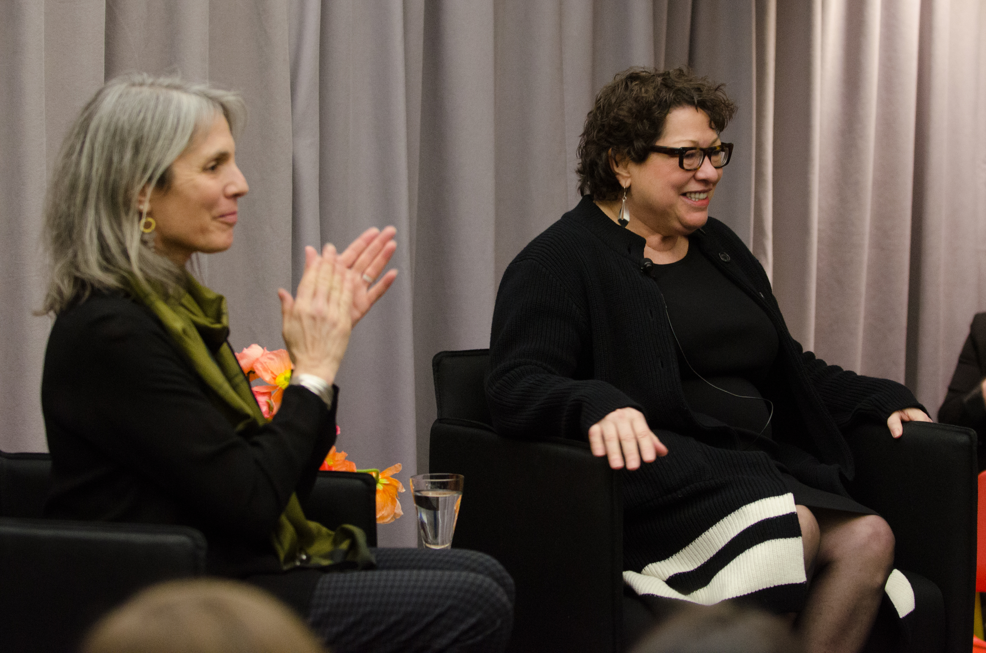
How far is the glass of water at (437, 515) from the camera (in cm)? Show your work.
Edge pixels: (437, 473), (437, 548)
True size ~ 11.3 cm
Size in the image = 548 - 473 = 75 px
Focal length ~ 3050 px
Depth = focal length * true size / size in the image = 3050 * 11.3 / 75 = 459.5 cm
